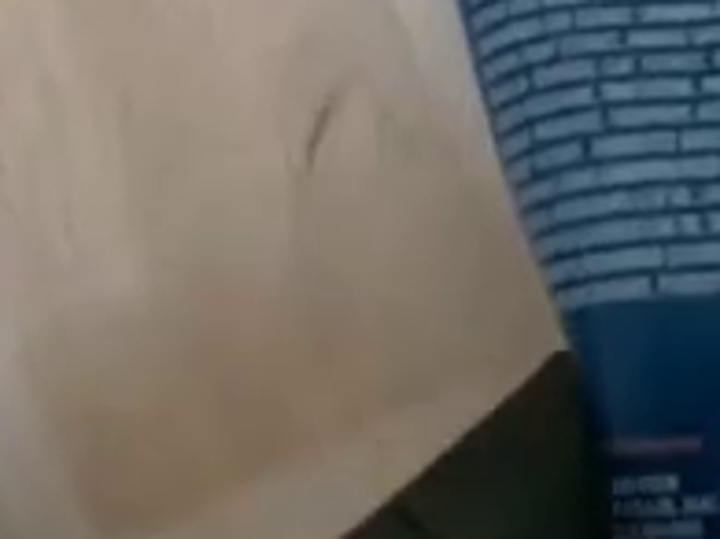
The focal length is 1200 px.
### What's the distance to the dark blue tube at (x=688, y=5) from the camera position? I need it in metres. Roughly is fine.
Approx. 0.09 metres.

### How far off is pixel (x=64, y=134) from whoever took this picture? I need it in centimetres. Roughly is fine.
Approx. 13 centimetres.

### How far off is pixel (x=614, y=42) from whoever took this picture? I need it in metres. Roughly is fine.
Approx. 0.09 metres.

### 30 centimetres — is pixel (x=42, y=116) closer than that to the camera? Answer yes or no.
Yes.

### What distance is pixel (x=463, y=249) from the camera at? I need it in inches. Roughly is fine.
Approx. 5 inches.

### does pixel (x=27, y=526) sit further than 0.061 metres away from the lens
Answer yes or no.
Yes.

